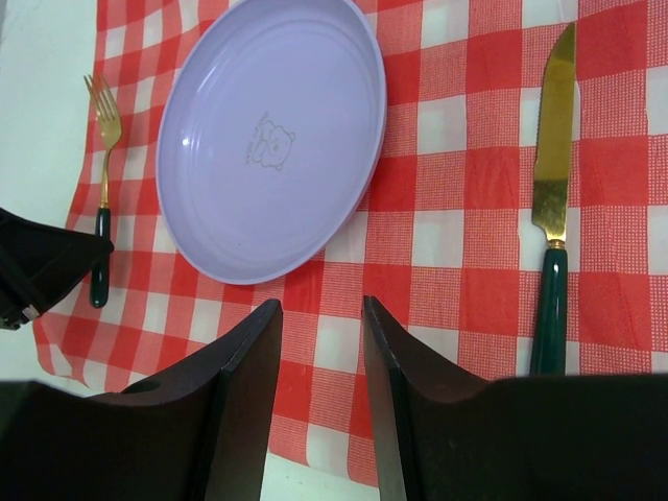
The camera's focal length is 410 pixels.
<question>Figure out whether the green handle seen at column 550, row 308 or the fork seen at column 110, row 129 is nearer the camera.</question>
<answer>the green handle</answer>
